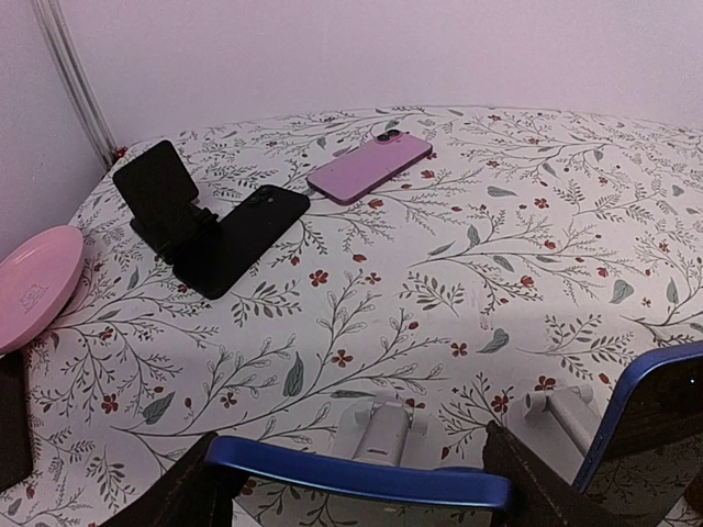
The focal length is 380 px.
What's the depth to the spot at pixel (346, 434)? Report lengths in mm. A rough figure will do. Leave out the unit.
221

The spot at pixel (233, 236) further away than the spot at pixel (287, 132)? Yes or no?
No

Depth-wise, which is further back, the spot at pixel (382, 134) or the spot at pixel (167, 155)?
spot at pixel (382, 134)

Depth of the spot at pixel (564, 79) from the viewer? Report lengths in mm. A rough figure will do. Leave out the unit.
455

Is the spot at pixel (80, 332) more than 500 millimeters from where the picture was taken? Yes or no?
No

